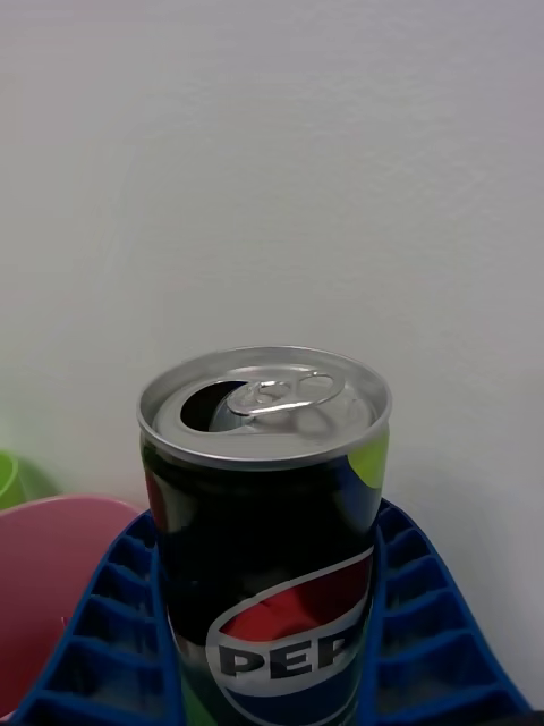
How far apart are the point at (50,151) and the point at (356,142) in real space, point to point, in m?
Around 0.175 metres, point to point.

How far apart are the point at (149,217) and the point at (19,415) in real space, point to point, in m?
Around 0.223 metres, point to point.

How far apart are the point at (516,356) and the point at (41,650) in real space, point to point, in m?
Around 0.379 metres, point to point.

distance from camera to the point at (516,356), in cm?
Estimated at 20.1 centimetres.

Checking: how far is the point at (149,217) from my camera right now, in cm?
Somewhere near 24.6 centimetres.

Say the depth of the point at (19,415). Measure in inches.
The camera is 14.5 inches from the point at (19,415).

